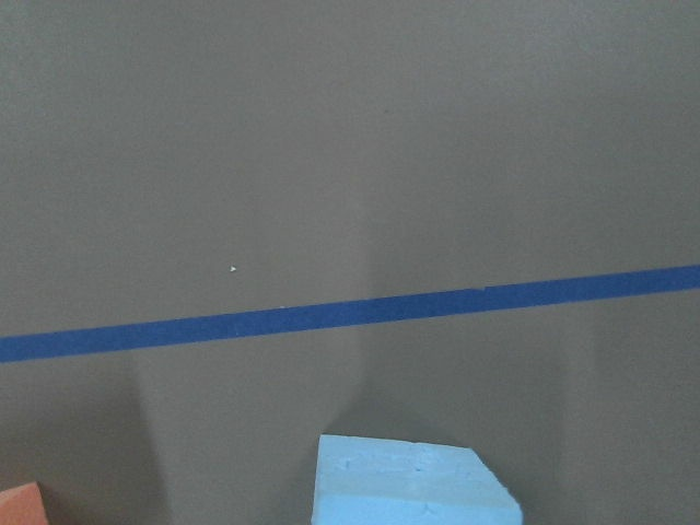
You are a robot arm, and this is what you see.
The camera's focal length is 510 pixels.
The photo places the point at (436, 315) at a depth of 20.6 cm.
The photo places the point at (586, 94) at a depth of 21.1 cm.
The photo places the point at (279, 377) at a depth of 20.2 cm.
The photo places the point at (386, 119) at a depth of 20.7 cm.
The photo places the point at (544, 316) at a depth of 20.8 cm.
